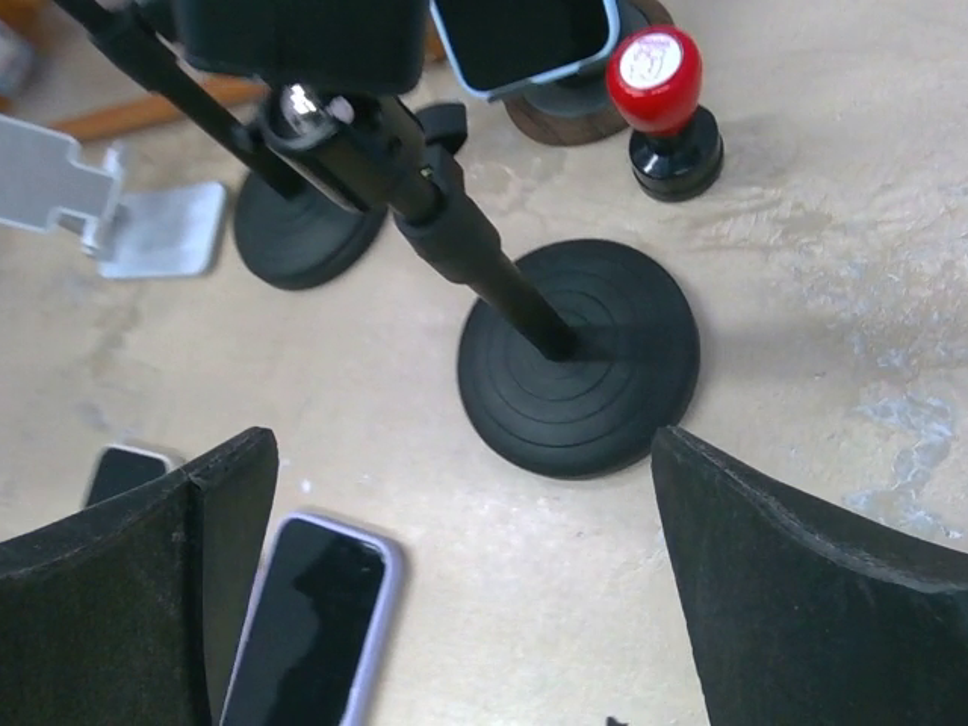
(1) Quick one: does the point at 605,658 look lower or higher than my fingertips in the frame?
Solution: lower
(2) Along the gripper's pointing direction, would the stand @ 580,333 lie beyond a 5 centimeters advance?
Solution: yep
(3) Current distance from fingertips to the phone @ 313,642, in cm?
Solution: 21.2 centimeters
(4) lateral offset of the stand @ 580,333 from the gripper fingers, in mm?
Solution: 50 millimeters right
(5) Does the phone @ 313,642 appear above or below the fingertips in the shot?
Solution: below
